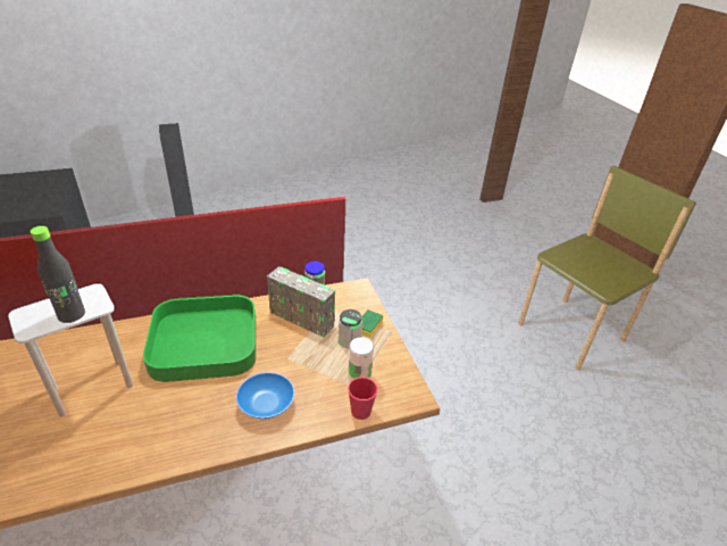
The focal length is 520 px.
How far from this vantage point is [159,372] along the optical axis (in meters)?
1.379

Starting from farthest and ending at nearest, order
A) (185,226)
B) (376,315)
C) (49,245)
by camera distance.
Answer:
(185,226) > (376,315) > (49,245)

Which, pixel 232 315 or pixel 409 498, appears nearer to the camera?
pixel 232 315

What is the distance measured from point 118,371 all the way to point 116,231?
0.536 m

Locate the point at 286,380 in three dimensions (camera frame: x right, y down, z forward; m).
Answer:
(-0.204, 0.286, 1.381)

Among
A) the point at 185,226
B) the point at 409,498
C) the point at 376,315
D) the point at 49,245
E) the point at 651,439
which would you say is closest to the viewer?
the point at 49,245

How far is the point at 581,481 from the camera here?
2108 mm

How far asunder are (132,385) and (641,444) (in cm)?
207.9

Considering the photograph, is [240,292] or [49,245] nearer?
[49,245]

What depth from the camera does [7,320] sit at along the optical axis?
1.796 m

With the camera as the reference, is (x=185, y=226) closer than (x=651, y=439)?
Yes

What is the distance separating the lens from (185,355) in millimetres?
1478

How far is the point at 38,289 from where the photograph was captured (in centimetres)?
176.6

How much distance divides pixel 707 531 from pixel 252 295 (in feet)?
6.436

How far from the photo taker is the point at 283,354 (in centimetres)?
150.4

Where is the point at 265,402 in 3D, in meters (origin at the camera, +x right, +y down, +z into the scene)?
(-0.257, 0.338, 1.360)

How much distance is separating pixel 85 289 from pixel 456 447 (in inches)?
62.41

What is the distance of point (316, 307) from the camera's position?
151.0cm

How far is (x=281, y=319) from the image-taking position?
1.622 metres

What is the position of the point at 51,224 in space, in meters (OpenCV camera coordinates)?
(-1.510, -0.234, 2.516)

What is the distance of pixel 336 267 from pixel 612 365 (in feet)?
5.063

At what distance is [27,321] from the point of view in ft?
3.873

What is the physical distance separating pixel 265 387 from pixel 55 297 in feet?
1.793
